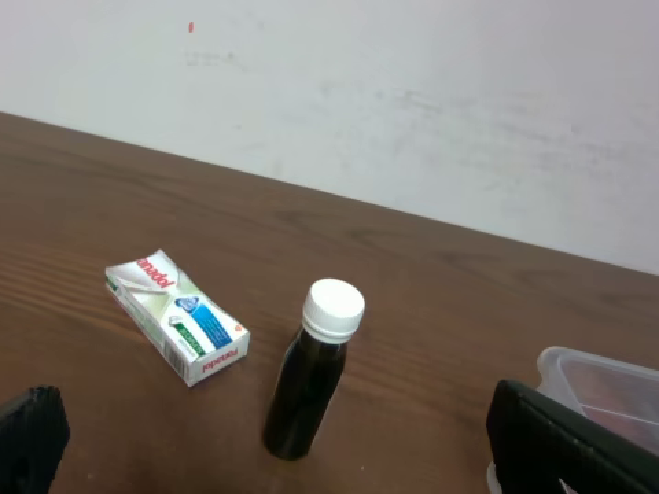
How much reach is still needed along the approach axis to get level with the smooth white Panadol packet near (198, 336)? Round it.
17cm forward.
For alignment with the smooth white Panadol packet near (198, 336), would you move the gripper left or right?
Left, I think.
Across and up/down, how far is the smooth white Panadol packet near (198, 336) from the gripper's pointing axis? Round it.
Move 4cm left and 11cm down.
